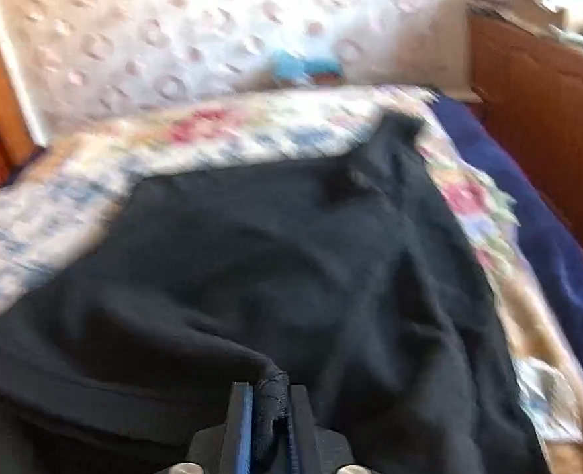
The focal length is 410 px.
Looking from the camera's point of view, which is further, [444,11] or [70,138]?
[444,11]

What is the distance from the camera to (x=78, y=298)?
0.189m

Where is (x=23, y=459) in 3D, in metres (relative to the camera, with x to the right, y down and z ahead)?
(-0.116, 0.093, 0.128)

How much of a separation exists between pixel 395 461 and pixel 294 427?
0.176 feet

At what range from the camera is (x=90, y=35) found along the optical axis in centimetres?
178.7

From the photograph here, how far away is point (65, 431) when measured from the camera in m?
0.129

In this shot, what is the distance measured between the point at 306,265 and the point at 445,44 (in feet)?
6.926

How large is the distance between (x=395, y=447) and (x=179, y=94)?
2.180 metres

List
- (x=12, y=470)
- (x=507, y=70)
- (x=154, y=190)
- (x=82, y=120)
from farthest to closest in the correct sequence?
(x=82, y=120)
(x=507, y=70)
(x=154, y=190)
(x=12, y=470)

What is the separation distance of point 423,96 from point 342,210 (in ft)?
4.078

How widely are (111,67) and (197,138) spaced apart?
1193mm

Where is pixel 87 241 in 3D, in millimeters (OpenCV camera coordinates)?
(-165, 1, 303)

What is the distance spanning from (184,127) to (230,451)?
4.222 ft

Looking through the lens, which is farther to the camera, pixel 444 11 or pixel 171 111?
pixel 444 11

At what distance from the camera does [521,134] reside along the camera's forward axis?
5.030 feet

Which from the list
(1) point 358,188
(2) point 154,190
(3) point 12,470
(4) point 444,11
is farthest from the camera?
(4) point 444,11

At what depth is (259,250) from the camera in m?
0.212

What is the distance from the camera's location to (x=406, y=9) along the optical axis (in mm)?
1757

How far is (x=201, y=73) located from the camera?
1979mm

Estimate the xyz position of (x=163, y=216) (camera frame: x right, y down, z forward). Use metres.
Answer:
(-0.083, -0.014, 0.259)

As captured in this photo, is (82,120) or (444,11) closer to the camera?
(444,11)

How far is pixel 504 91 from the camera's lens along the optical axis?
1.611 m

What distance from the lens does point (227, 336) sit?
17.1cm
